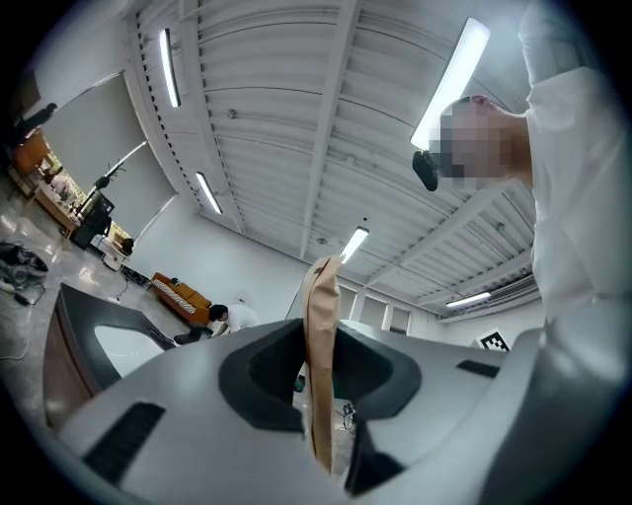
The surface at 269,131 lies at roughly 1.57 m from the camera.
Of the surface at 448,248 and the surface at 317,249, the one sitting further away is the surface at 317,249.
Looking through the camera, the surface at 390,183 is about 1.64 m away.
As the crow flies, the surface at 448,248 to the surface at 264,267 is 4.05 m.
